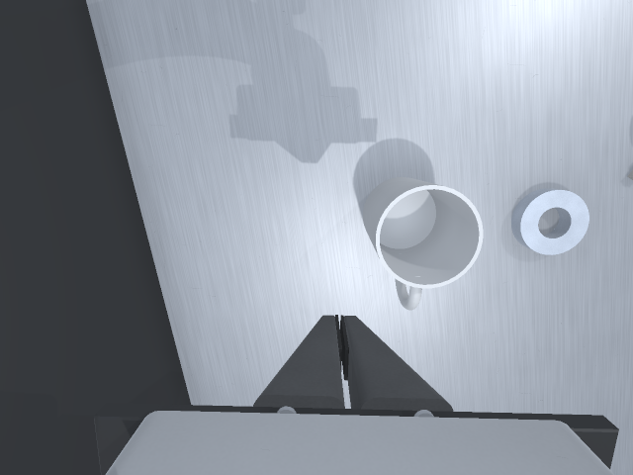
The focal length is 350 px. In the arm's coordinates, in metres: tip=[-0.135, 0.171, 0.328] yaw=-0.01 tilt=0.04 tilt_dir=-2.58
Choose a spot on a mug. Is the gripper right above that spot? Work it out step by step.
Mug: pixel (421, 234)
Spot straight below the gripper: (334, 228)
Error right in the image ~ 0.093 m
Error up in the image ~ -0.002 m
Image right, in the arm's axes = (cos(yaw), sin(yaw)) = (cos(-0.01), sin(-0.01)) = (1.000, -0.010)
Image up, in the arm's axes = (-sin(yaw), cos(yaw)) = (0.010, 1.000)
Move = error right * image right + error up * image up = 0.093 * (1.000, -0.010) + (-0.002) * (0.010, 1.000) = (0.093, -0.003) m
New position = tip + move = (-0.135, 0.171) + (0.093, -0.003) = (-0.042, 0.168) m
Distance to move = sqrt(0.093**2 + (-0.003)**2) = 0.093 m
Lined up (within 0.02 m)? 0.093 >= 0.02, so no
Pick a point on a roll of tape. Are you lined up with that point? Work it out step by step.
Roll of tape: pixel (566, 225)
Spot straight below the gripper: (334, 228)
Error right in the image ~ 0.236 m
Error up in the image ~ 0.013 m
Image right, in the arm's axes = (cos(yaw), sin(yaw)) = (cos(-0.01), sin(-0.01)) = (1.000, -0.010)
Image up, in the arm's axes = (-sin(yaw), cos(yaw)) = (0.010, 1.000)
Move = error right * image right + error up * image up = 0.236 * (1.000, -0.010) + 0.013 * (0.010, 1.000) = (0.236, 0.011) m
New position = tip + move = (-0.135, 0.171) + (0.236, 0.011) = (0.101, 0.182) m
Distance to move = sqrt(0.236**2 + 0.011**2) = 0.236 m
Lined up (within 0.02 m)? 0.236 >= 0.02, so no
